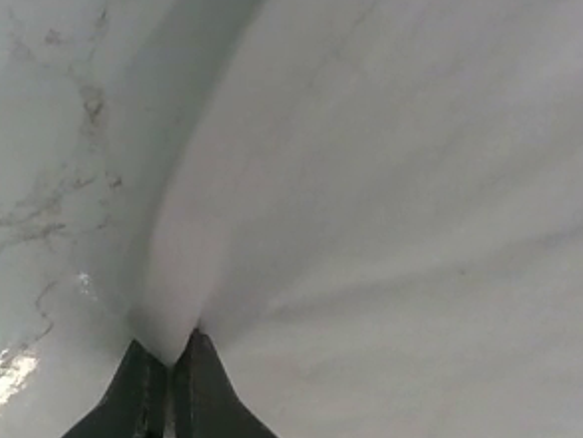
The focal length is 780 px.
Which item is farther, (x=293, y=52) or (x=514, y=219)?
(x=514, y=219)

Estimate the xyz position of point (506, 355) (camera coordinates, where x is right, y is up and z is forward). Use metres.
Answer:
(0.042, -0.027, 0.161)

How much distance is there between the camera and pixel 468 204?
141mm

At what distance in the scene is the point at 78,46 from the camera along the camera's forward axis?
115 mm

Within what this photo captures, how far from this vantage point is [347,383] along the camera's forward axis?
0.159 metres

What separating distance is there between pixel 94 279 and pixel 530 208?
7.8 centimetres

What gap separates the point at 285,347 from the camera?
0.152m

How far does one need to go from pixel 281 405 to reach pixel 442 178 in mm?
57

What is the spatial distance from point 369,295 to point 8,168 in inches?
2.71

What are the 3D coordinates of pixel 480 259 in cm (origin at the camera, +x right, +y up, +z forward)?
(3.4, -0.8, 14.7)

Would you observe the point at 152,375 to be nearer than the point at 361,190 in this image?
Yes

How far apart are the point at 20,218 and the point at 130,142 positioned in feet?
0.078

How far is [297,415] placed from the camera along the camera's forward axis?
0.162 meters

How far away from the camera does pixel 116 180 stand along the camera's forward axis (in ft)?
0.419

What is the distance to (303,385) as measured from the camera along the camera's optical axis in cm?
15.8

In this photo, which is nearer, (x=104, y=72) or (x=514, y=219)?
(x=104, y=72)

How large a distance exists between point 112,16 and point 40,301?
0.179ft

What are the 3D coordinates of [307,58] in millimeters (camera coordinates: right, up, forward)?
(2, 24, 122)

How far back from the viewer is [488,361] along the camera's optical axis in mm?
161

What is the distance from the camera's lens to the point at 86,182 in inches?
4.99
